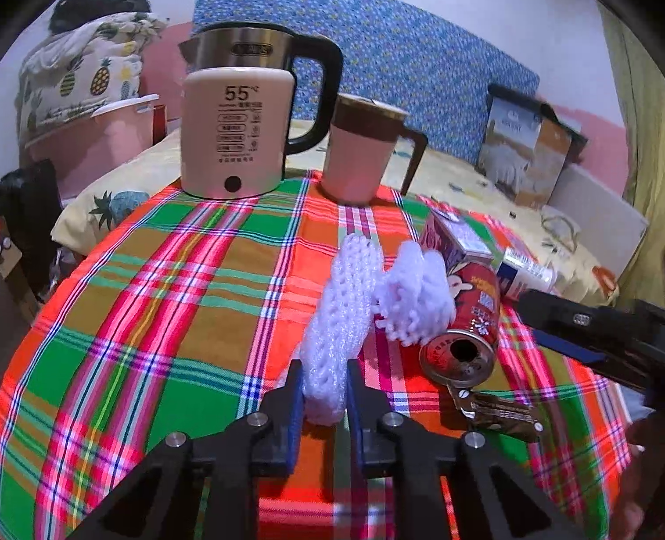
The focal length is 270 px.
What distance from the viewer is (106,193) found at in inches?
15.87

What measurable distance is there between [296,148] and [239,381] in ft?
1.02

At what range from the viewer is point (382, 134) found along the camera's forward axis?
0.28m

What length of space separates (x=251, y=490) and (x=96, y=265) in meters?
0.23

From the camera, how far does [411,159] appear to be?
0.31m

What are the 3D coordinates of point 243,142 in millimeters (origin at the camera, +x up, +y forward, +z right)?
(141, 260, -94)

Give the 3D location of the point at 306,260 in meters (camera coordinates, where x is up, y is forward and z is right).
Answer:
(0.008, 0.221, -0.022)

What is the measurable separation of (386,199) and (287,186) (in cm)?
13.7

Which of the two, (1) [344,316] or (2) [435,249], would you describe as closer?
(1) [344,316]

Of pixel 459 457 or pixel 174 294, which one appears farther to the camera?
pixel 174 294

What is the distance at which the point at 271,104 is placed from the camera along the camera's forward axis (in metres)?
0.25

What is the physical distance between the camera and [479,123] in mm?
1216

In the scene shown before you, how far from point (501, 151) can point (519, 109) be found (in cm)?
27.4

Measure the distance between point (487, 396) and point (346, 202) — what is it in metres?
0.27

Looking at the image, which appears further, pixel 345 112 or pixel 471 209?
pixel 471 209

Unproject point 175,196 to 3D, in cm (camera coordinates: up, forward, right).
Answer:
(9.3, 27.8, -18.7)

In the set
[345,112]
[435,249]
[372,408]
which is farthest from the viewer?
[345,112]

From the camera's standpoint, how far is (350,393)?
9.3cm

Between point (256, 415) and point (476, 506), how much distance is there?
2.71 inches

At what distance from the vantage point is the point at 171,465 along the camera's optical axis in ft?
0.15

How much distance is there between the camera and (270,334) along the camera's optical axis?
15.7 centimetres

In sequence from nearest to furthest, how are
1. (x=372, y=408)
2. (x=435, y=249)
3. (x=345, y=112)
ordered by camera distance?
1. (x=372, y=408)
2. (x=435, y=249)
3. (x=345, y=112)

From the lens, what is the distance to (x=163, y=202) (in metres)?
0.26
